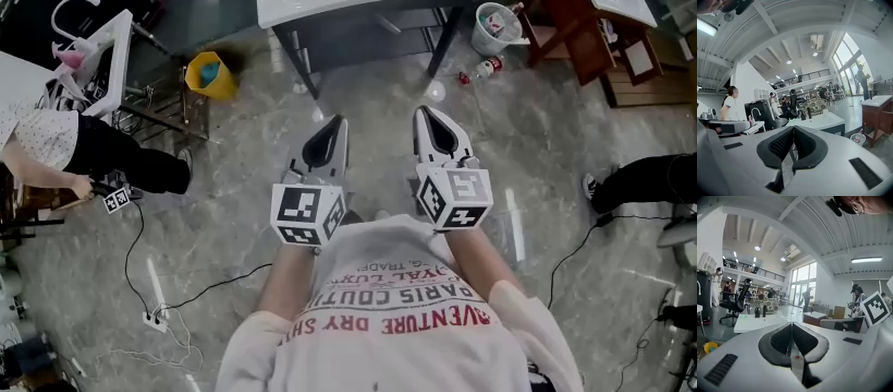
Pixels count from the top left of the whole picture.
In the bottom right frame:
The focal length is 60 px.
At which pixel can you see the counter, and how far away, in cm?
[754, 324], 48.8 cm

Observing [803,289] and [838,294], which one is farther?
[803,289]

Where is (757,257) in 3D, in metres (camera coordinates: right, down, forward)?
(-3.722, -3.723, 4.512)

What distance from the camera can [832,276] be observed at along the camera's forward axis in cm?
299.0

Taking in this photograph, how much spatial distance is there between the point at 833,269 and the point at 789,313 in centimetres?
347.6

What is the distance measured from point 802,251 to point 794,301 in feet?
16.172

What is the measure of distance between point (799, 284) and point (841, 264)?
4013 millimetres

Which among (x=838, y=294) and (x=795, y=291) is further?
(x=795, y=291)

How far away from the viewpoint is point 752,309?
2398 mm

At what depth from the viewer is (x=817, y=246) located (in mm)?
1581

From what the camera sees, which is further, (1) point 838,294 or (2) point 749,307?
(1) point 838,294

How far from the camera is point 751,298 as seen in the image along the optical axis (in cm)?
457.5

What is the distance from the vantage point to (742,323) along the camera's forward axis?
41.1 centimetres

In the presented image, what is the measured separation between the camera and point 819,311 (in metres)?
3.341

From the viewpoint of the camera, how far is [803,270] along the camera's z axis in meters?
5.618

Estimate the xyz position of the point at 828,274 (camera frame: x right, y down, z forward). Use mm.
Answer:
(1865, -1076, 2854)

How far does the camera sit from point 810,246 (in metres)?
1.420

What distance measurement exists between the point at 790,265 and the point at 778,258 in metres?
1.672
